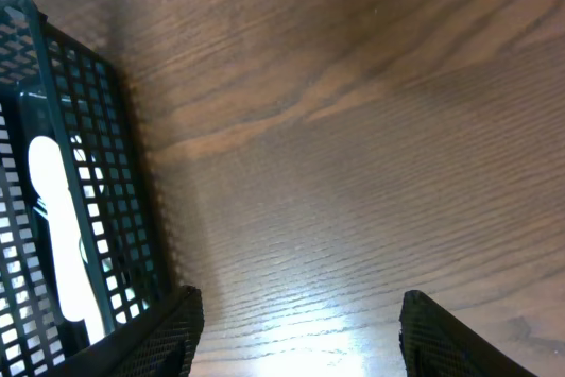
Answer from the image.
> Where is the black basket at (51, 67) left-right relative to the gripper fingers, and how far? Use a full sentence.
To be in line with the black basket at (51, 67), the fingertips should slide 0.153 meters left.
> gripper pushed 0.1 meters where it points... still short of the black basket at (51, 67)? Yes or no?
Yes
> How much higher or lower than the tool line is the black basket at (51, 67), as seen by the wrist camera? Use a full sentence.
In the gripper frame, the vertical correction needed to align with the black basket at (51, 67) is 0.052 meters up.
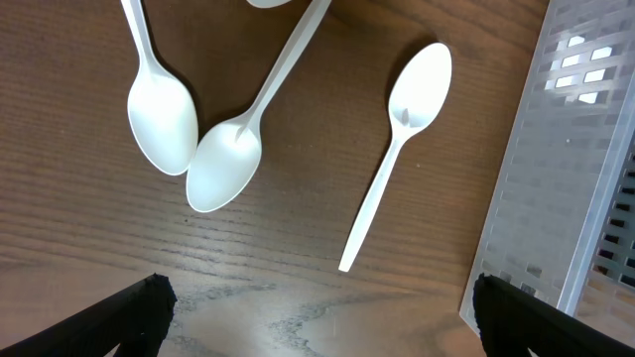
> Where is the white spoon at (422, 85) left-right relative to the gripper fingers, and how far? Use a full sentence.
To be in line with the white spoon at (422, 85), the fingertips should slide 0.070 meters right.
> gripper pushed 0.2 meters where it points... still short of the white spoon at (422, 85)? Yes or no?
No
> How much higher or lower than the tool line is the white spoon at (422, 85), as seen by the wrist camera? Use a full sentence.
In the gripper frame, the vertical correction needed to align with the white spoon at (422, 85) is 0.033 meters up.
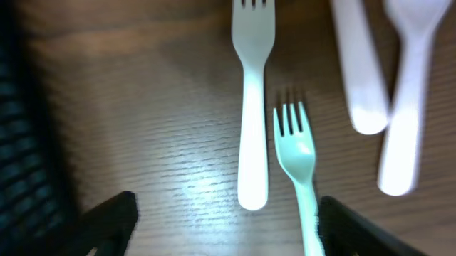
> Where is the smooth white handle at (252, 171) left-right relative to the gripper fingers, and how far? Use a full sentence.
To be in line with the smooth white handle at (252, 171), the fingertips should slide 0.019 meters right.
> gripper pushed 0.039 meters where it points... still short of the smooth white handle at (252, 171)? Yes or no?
Yes
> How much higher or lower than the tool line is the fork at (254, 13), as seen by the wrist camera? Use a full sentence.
In the gripper frame, the vertical correction needed to align with the fork at (254, 13) is 0.076 meters up.
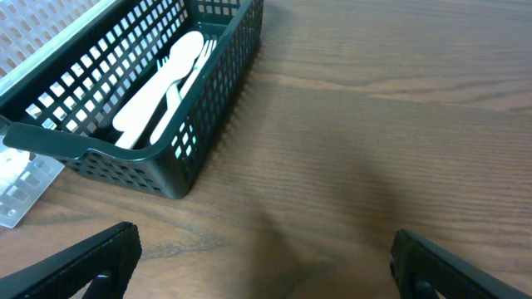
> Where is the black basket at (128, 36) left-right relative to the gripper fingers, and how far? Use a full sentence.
To be in line with the black basket, the fingertips should slide 0.141 meters left.
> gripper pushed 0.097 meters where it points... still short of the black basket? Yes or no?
Yes
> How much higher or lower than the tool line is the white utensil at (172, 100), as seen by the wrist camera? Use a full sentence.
In the gripper frame, the vertical correction needed to align with the white utensil at (172, 100) is 0.001 meters up.
